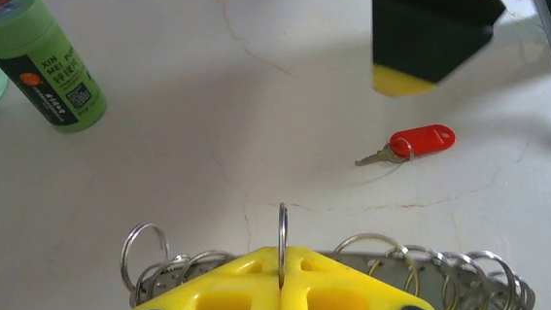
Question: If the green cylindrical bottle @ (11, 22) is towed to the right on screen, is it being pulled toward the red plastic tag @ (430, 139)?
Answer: yes

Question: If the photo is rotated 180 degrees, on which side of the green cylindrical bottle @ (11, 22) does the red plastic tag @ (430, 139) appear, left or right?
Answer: left

